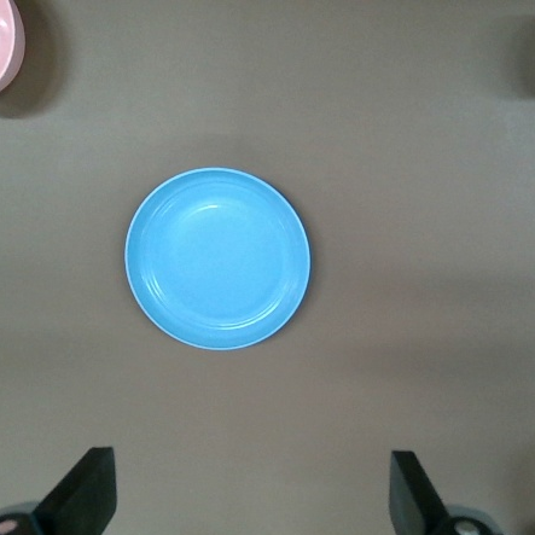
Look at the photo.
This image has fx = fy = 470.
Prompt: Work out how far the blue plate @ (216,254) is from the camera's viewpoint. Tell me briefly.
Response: Its depth is about 518 millimetres.

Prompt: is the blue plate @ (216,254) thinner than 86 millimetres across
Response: No

